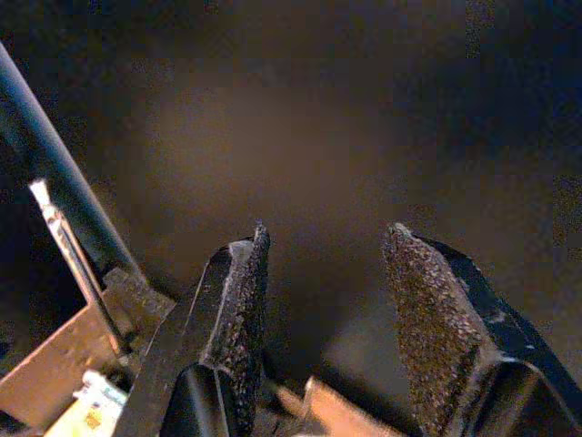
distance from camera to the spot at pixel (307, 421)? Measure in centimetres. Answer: 40.3
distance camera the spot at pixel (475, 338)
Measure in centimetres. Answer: 6.4
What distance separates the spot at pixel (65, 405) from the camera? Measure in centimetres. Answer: 55.9
